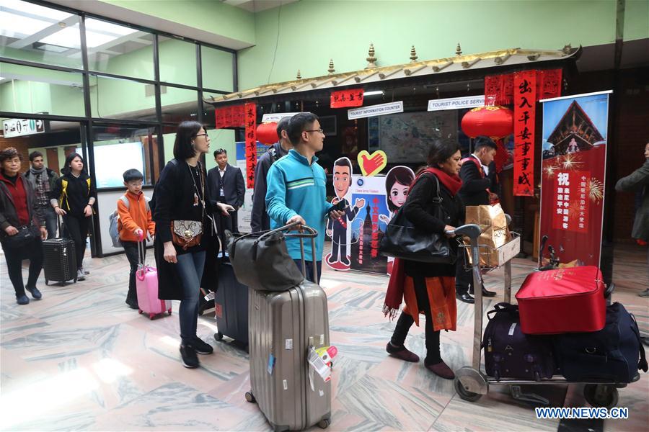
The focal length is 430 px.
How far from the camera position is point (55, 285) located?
16.3 feet

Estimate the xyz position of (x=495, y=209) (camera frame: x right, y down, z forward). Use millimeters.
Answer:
(1143, -46, 2859)

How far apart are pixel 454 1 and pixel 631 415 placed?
589 centimetres

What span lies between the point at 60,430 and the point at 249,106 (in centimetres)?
544

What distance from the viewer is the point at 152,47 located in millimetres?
7332

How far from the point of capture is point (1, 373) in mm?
2814

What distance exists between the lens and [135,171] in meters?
3.93

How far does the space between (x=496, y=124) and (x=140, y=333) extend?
3.95 m

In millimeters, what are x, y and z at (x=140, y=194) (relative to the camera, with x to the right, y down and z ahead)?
(-1732, -208, 4043)

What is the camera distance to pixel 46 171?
568 cm

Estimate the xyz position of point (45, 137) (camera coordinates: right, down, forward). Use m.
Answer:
(-4.05, -1.15, 6.23)

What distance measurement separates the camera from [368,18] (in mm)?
7141

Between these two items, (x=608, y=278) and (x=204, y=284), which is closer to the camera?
(x=204, y=284)

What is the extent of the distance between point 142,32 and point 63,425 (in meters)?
6.72

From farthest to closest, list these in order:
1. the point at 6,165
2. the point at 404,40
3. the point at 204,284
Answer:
the point at 404,40
the point at 6,165
the point at 204,284

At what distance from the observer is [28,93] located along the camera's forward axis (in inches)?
229

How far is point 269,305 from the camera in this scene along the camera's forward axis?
1931mm

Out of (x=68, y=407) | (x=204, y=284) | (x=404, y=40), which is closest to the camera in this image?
(x=68, y=407)

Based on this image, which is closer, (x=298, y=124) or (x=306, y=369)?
(x=306, y=369)

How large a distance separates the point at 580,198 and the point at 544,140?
69 centimetres

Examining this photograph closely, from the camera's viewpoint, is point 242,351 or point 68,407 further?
point 242,351

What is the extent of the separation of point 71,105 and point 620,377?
7.07 meters

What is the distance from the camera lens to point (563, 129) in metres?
4.14
